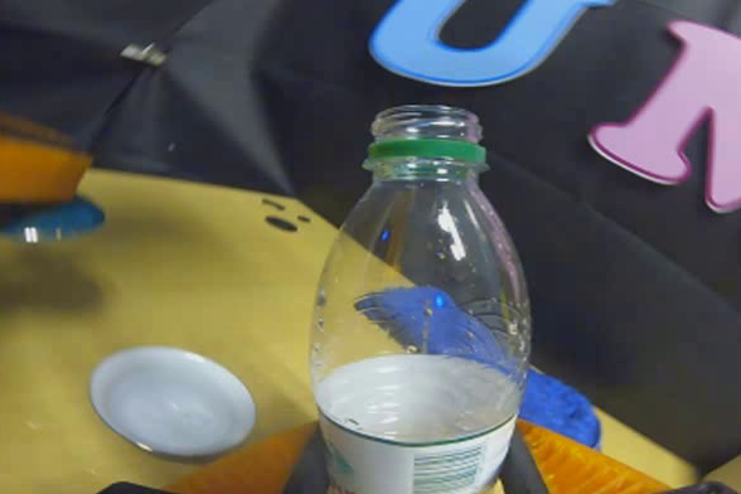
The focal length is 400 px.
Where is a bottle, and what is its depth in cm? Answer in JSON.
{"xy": [422, 314], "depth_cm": 9.8}
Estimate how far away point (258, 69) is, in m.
0.51
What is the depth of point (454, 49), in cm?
48.4
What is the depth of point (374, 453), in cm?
10.0
